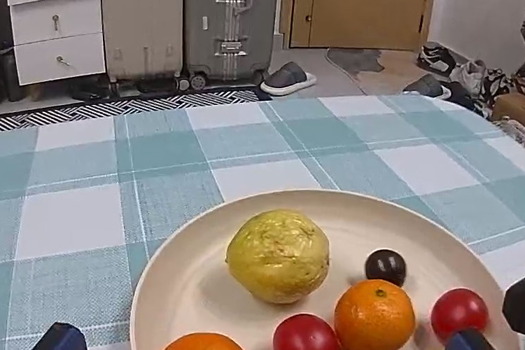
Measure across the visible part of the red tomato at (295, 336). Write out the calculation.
True span ≈ 3.4 cm
Opposite edges: (273, 336), (337, 337)
Span in the image = sqrt((337 - 273)^2 + (337 - 336)^2) = 64 px
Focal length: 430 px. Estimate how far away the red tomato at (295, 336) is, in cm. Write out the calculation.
Depth = focal length * true span / span in the image = 430 * 3.4 / 64 = 22.8 cm
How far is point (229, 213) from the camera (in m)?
0.309
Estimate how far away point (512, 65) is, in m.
2.205
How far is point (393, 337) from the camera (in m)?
0.226
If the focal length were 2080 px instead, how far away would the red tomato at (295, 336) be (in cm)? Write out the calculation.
Depth = focal length * true span / span in the image = 2080 * 3.4 / 64 = 110.5 cm
